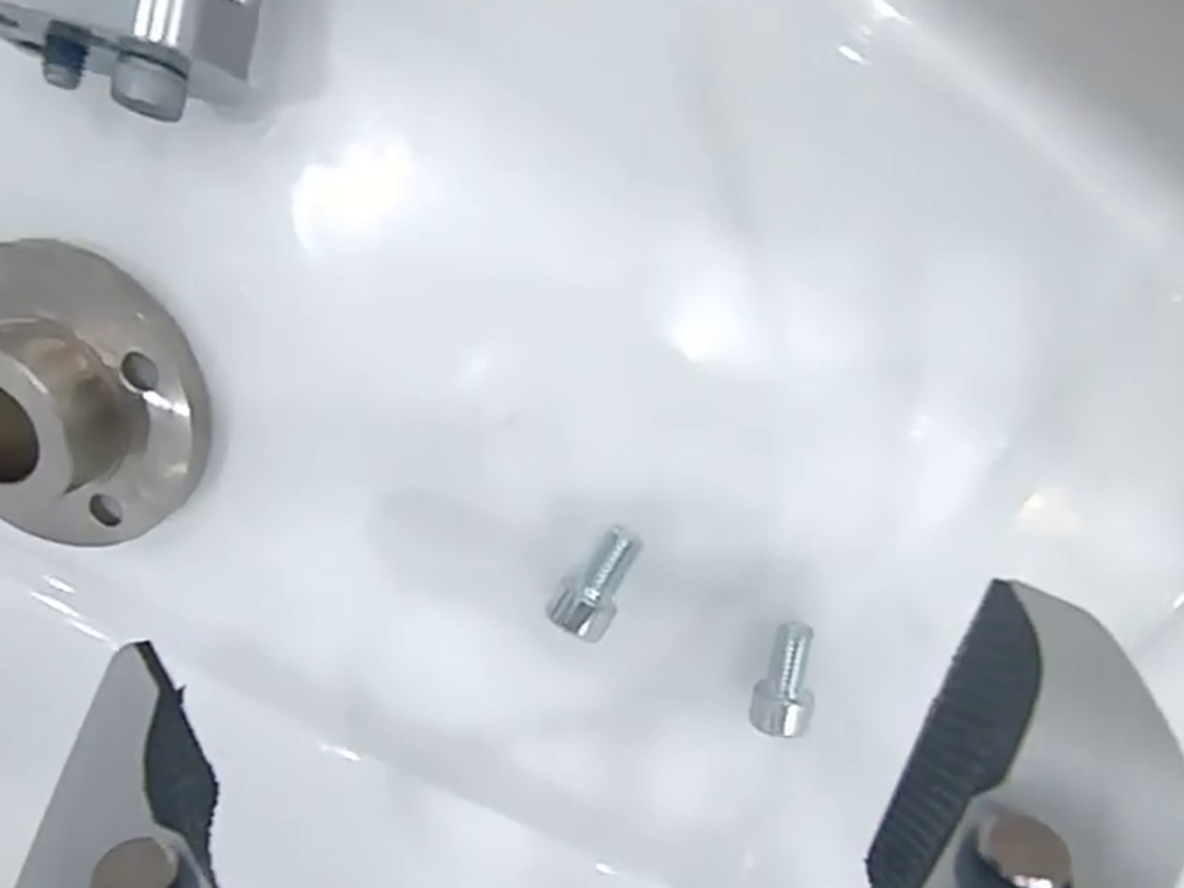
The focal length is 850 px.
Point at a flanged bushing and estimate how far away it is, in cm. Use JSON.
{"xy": [55, 387], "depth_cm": 14.2}
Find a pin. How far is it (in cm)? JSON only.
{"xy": [133, 0], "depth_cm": 11.4}
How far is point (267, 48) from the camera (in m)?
0.14
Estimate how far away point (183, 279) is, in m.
0.16
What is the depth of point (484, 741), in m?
0.21
